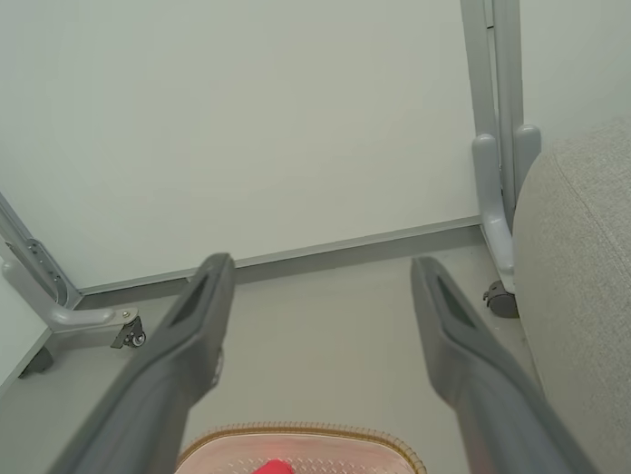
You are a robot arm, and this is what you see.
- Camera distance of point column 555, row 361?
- 0.399m
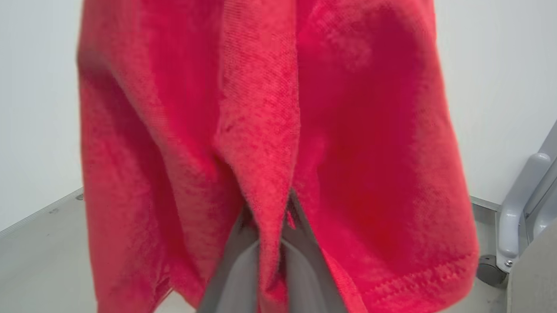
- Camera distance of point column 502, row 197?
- 0.710m
